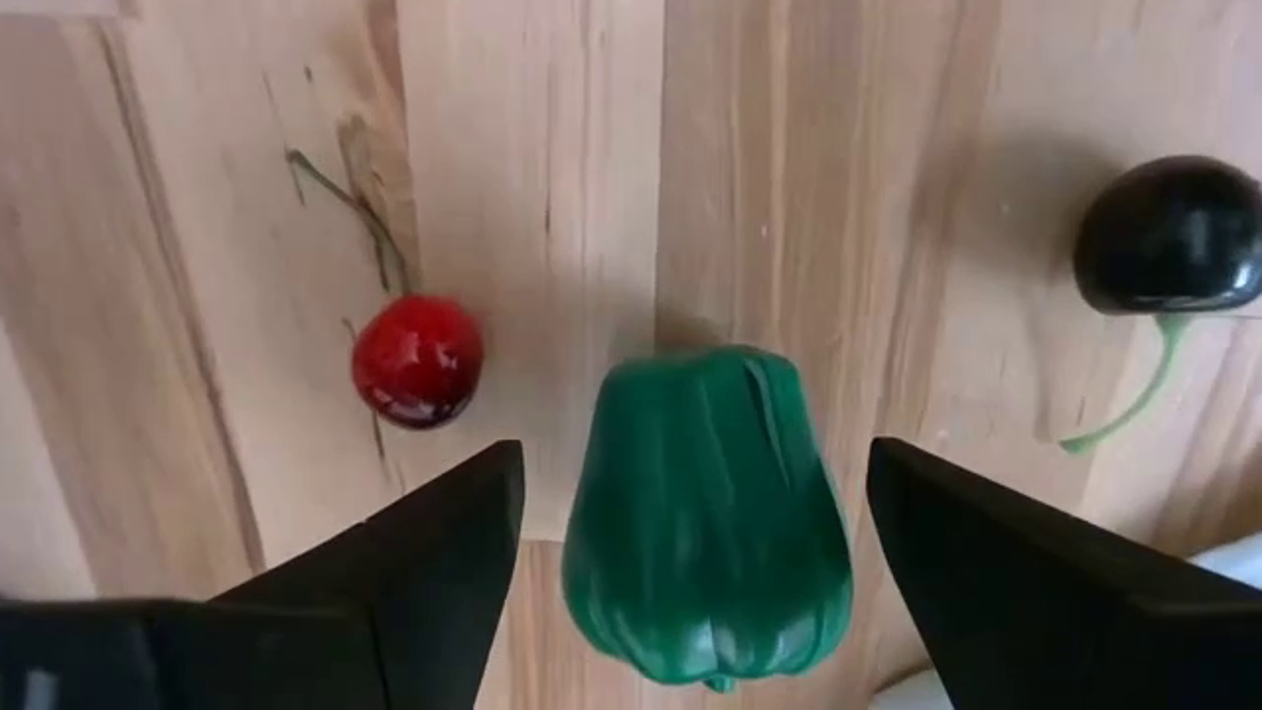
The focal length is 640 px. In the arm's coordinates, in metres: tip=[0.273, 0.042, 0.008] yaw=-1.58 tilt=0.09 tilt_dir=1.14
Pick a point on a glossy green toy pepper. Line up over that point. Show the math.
Glossy green toy pepper: pixel (704, 517)
Going straight down, the gripper lands at: (704, 465)
Error right in the image ≈ 0.000 m
Error up in the image ≈ 0.003 m
Image right, in the arm's axes = (cos(yaw), sin(yaw)) = (cos(-1.58), sin(-1.58)) = (-0.009, -1.000)
Image up, in the arm's axes = (-sin(yaw), cos(yaw)) = (1.000, -0.009)
Move = error right · image right + error up · image up = 0.000 · (-0.009, -1.000) + 0.003 · (1.000, -0.009) = (0.003, 0.000) m
Target = tip + move = (0.273, 0.042) + (0.003, 0.000) = (0.276, 0.042) m
Distance to move = √(0.003² + 0.000²) = 0.003 m
Lined up to begin with (within 0.02 m)? 0.003 < 0.02, so yes
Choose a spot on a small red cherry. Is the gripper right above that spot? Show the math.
Small red cherry: pixel (420, 359)
Going straight down, the gripper lands at: (704, 465)
Error right in the image ≈ -0.048 m
Error up in the image ≈ 0.018 m
Image right, in the arm's axes = (cos(yaw), sin(yaw)) = (cos(-1.58), sin(-1.58)) = (-0.009, -1.000)
Image up, in the arm's axes = (-sin(yaw), cos(yaw)) = (1.000, -0.009)
Move = error right · image right + error up · image up = -0.048 · (-0.009, -1.000) + 0.018 · (1.000, -0.009) = (0.018, 0.048) m
Target = tip + move = (0.273, 0.042) + (0.018, 0.048) = (0.291, 0.090) m
Distance to move = √(0.018² + 0.048²) = 0.051 m
Lined up (within 0.02 m)? 0.051 ≥ 0.02, so no
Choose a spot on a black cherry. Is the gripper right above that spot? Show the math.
Black cherry: pixel (1168, 233)
Going straight down, the gripper lands at: (704, 465)
Error right in the image ≈ 0.068 m
Error up in the image ≈ 0.041 m
Image right, in the arm's axes = (cos(yaw), sin(yaw)) = (cos(-1.58), sin(-1.58)) = (-0.009, -1.000)
Image up, in the arm's axes = (-sin(yaw), cos(yaw)) = (1.000, -0.009)
Move = error right · image right + error up · image up = 0.068 · (-0.009, -1.000) + 0.041 · (1.000, -0.009) = (0.040, -0.068) m
Target = tip + move = (0.273, 0.042) + (0.040, -0.068) = (0.313, -0.026) m
Distance to move = √(0.040² + (-0.068)²) = 0.079 m
Lined up (within 0.02 m)? 0.079 ≥ 0.02, so no
